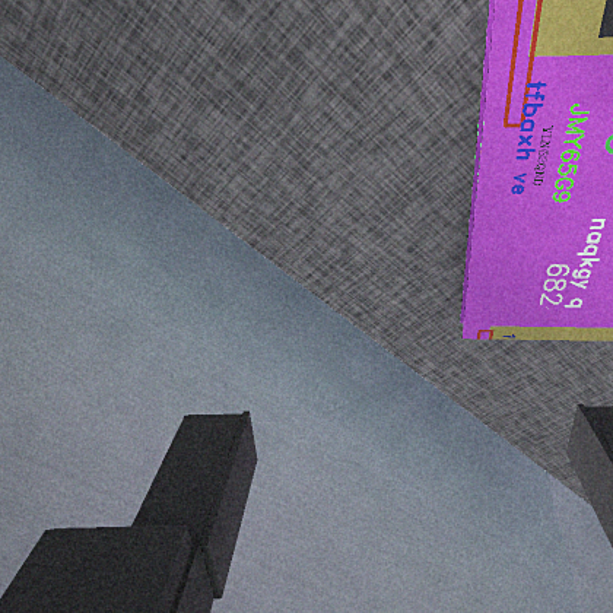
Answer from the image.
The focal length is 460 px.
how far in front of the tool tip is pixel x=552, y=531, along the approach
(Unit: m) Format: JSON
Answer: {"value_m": 0.214}
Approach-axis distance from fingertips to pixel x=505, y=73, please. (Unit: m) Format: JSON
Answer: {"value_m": 0.106}
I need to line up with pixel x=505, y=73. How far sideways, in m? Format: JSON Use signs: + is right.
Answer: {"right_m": 0.042}
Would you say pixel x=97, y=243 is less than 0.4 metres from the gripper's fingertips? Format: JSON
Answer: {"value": true}
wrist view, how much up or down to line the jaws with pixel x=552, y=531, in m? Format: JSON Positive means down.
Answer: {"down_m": 0.355}
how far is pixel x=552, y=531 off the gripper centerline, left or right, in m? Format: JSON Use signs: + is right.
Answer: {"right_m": 0.170}
